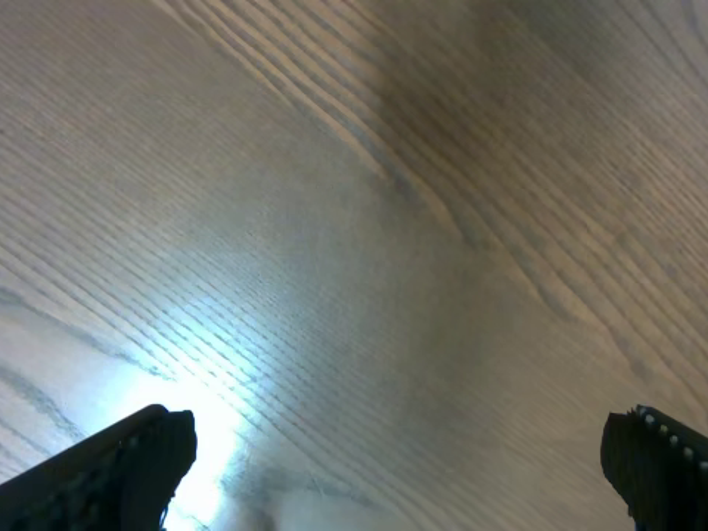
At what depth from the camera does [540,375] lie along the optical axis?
0.331 metres

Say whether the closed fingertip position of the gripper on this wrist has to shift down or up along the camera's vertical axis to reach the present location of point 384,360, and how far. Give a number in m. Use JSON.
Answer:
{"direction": "down", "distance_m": 0.030}

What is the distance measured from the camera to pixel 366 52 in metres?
0.308

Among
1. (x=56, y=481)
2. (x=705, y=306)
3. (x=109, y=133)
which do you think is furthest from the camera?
(x=705, y=306)

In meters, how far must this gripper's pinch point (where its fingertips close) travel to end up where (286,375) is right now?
0.234

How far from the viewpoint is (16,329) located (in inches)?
12.12

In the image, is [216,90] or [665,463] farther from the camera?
[216,90]

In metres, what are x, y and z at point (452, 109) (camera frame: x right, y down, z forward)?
(0.066, -0.104, 0.314)

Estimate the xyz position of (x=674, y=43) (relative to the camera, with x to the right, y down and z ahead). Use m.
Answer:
(0.230, -0.160, 0.320)

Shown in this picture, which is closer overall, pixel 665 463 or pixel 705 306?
pixel 665 463

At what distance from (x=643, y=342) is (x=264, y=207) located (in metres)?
0.288

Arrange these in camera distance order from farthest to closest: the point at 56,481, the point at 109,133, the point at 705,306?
the point at 705,306
the point at 109,133
the point at 56,481

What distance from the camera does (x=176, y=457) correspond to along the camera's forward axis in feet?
0.347

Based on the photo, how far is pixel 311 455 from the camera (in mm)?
325

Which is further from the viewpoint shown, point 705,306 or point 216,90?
point 705,306

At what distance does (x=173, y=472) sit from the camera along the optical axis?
105 millimetres

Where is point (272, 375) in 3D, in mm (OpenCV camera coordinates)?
(-52, 72, 319)

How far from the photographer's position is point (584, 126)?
0.320 m

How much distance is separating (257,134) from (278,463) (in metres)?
0.215

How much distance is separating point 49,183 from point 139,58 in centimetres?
9.2

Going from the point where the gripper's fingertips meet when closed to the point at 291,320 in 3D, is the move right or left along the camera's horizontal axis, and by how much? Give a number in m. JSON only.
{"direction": "left", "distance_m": 0.048}

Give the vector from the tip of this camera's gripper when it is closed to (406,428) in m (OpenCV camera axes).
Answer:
(0.028, 0.078, 0.233)

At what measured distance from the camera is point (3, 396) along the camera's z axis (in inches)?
12.22

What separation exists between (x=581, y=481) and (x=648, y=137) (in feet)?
0.844

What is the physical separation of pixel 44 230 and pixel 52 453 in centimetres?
13.8

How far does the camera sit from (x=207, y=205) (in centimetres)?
30.9

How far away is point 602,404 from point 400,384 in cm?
15.4
